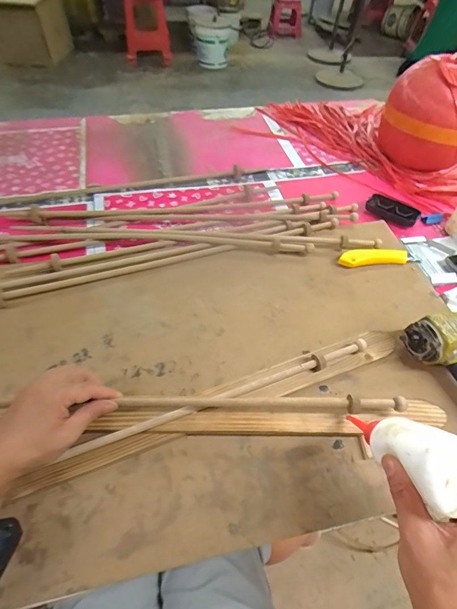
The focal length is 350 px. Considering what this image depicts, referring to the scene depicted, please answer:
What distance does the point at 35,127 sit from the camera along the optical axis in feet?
3.16

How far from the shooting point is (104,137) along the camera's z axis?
2.958ft

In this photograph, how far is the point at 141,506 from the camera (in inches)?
15.90

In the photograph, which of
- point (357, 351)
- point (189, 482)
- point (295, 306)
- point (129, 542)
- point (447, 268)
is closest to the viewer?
point (129, 542)

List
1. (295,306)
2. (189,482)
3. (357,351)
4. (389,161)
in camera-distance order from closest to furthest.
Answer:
(189,482), (357,351), (295,306), (389,161)

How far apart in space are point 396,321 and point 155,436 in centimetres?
42.2

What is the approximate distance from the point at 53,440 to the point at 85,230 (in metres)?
0.44

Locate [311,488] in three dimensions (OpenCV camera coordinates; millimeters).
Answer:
(101, 225, 420)

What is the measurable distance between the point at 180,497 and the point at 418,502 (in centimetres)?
25.6

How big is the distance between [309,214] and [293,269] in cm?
16.1

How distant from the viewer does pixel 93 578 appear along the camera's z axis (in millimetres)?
360

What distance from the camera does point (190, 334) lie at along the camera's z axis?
1.829 feet

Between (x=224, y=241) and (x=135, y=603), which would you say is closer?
(x=135, y=603)

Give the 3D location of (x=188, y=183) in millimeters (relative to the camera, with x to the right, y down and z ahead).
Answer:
(-92, -275, 825)

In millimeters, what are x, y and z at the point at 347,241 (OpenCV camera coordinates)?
(221, -115, 663)

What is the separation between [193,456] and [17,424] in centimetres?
20.4

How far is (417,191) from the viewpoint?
80.0cm

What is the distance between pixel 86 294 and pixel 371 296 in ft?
1.60

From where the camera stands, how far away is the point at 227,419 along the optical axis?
45.5 cm

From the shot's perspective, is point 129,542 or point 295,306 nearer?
point 129,542

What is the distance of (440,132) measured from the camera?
744 mm

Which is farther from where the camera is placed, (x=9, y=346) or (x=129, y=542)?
(x=9, y=346)

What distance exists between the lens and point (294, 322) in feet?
1.90
